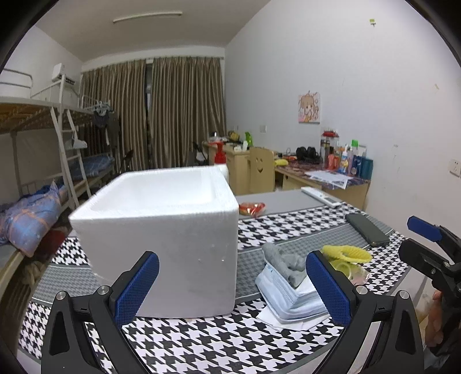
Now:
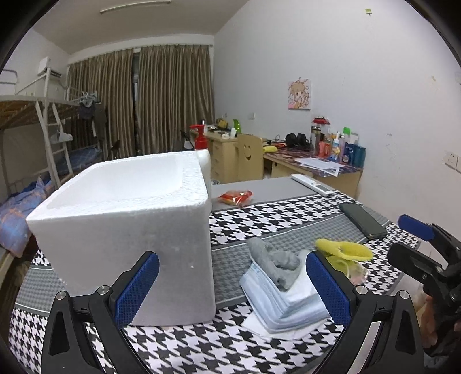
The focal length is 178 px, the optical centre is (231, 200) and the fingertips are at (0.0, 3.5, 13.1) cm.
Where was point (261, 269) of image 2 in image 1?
[274, 269]
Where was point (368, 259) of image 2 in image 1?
[369, 263]
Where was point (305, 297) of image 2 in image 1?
[312, 291]
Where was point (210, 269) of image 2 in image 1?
[235, 264]
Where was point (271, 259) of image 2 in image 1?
[283, 260]
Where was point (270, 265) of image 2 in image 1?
[282, 265]
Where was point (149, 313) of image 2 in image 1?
[174, 307]
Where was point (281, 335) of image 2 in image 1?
[291, 326]
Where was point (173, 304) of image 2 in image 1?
[200, 298]
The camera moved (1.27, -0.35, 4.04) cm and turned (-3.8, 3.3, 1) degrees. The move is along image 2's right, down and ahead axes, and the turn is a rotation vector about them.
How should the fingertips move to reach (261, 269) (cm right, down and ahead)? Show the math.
Same point in image 1: (274, 269)
Lens distortion: too large to triangulate
Depth: about 20.7 cm
Right of the camera: about 3.7 cm
Down from the camera: about 8.6 cm
From the fingertips = (right, down, depth) - fingertips = (3.7, 8.6, 20.7) - (0.0, 3.5, 13.1) = (3.7, 5.1, 7.6) cm
Would closing now pinch that exact spot? no
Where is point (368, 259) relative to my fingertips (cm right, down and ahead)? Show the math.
Same point in image 1: (369, 263)
Lens distortion: too large to triangulate
Depth: about 17.6 cm
Right of the camera: about 18.2 cm
Down from the camera: about 8.0 cm
From the fingertips = (right, down, depth) - fingertips = (18.2, 8.0, 17.6) - (0.0, 3.5, 13.1) = (18.2, 4.5, 4.5) cm
Would closing now pinch that exact spot? no
